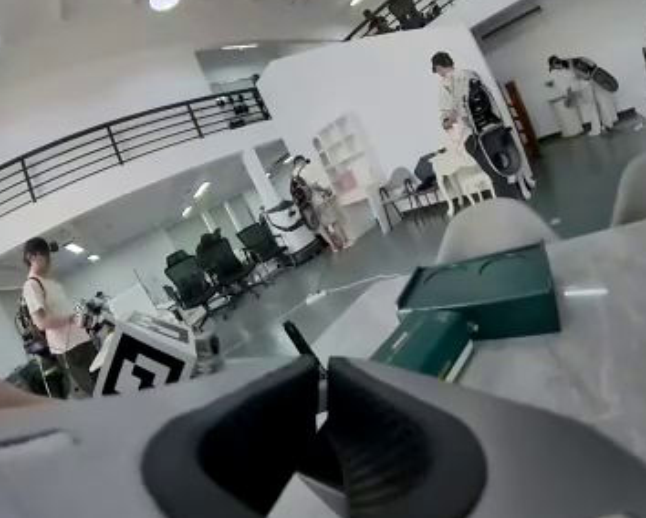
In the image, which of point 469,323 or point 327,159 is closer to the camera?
point 469,323

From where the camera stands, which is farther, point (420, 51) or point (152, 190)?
point (152, 190)

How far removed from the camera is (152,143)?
416.5 centimetres

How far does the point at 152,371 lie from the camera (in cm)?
17.4

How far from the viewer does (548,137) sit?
3.963 meters

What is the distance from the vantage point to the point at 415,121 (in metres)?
3.388

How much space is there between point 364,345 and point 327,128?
172.91 inches

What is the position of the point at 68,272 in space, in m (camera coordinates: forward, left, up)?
(5.511, 6.395, -0.552)

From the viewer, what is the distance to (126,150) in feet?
12.743

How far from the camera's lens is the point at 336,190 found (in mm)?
4577

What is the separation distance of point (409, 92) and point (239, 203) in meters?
5.395

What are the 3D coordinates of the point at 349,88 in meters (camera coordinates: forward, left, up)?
(3.745, -0.418, 2.635)

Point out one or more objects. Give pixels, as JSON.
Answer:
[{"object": "marker", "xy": [296, 341]}]

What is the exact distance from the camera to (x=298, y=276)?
4188 millimetres

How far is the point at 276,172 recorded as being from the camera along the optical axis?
664.9cm

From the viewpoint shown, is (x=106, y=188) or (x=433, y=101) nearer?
(x=433, y=101)

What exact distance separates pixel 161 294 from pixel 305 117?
19.434 feet

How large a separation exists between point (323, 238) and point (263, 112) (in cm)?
330.1
